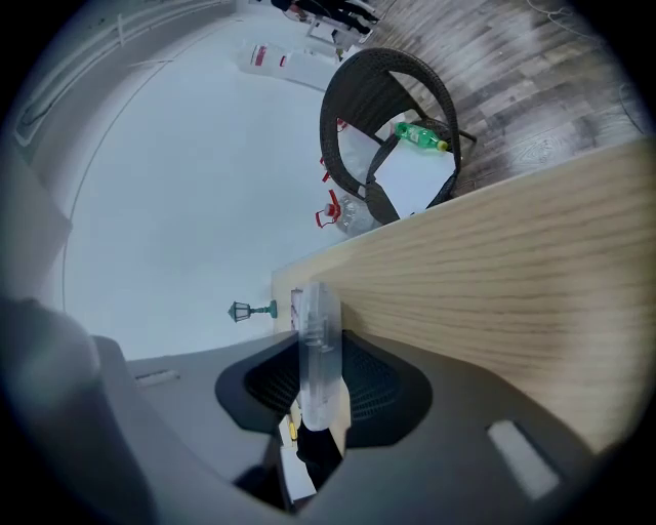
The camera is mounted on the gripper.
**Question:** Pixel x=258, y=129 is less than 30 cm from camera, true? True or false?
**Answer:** False.

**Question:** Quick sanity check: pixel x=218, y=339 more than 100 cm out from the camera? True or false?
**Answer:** False.

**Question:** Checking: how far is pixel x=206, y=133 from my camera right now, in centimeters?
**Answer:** 60.9

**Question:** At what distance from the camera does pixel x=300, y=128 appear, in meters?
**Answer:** 0.887

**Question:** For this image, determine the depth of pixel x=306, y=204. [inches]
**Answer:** 33.2

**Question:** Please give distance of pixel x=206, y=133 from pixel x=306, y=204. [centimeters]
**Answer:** 75.4

